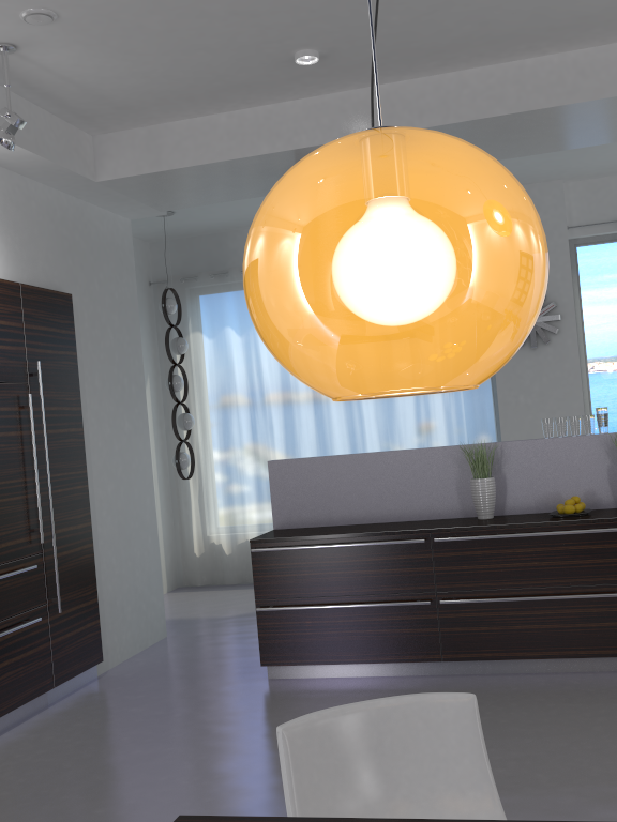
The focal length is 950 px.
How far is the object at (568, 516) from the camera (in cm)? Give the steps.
Endpoints: (550, 515), (589, 515)
Actual span ≈ 23.0 cm
Span in pixels = 589 - 550 = 39 px
Depth = focal length * actual span / span in pixels = 950 * 23.0 / 39 = 560.3 cm
